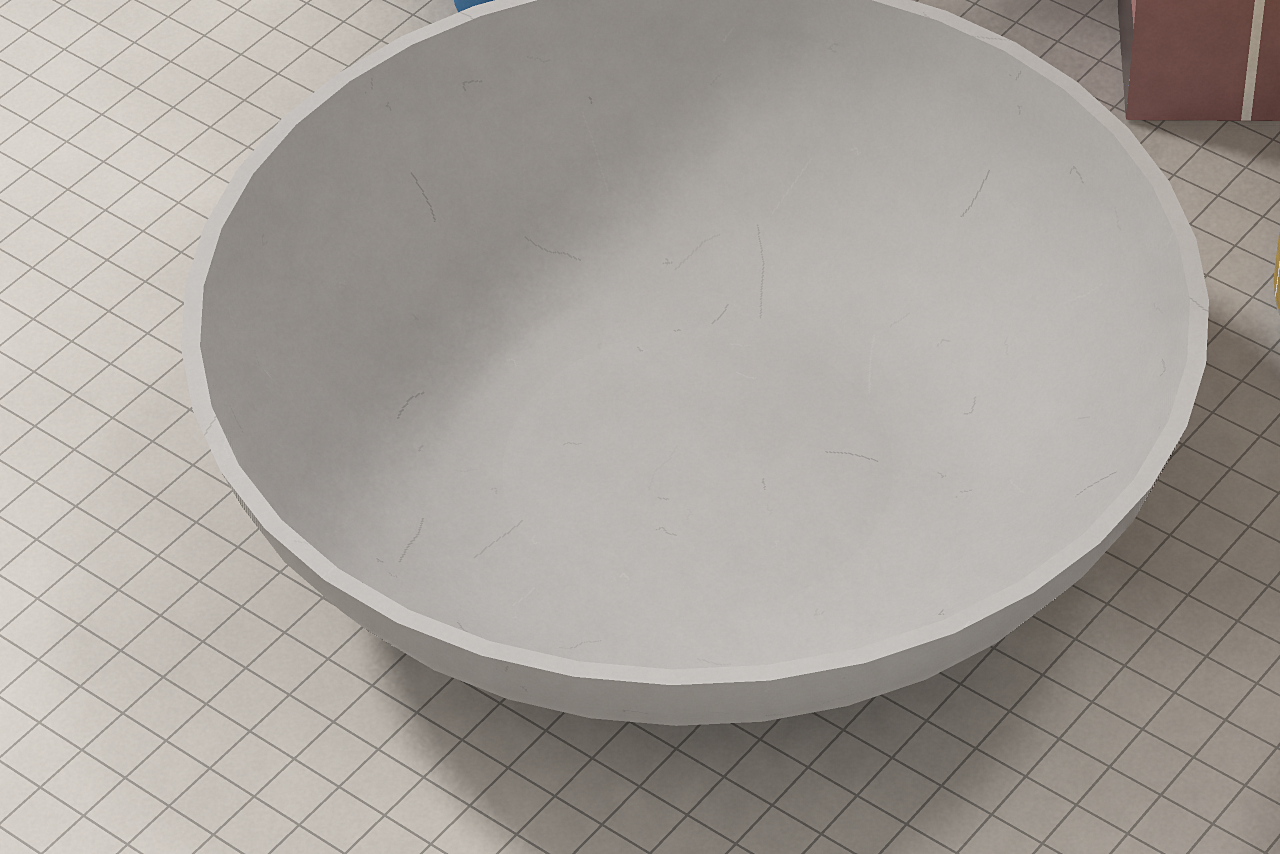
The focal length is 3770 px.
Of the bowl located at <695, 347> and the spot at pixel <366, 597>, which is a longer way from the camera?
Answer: The bowl located at <695, 347> is the farther one.
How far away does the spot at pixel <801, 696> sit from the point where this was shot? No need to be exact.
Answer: 555 millimetres from the camera.
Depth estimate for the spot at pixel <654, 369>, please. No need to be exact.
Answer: Its depth is about 649 millimetres.
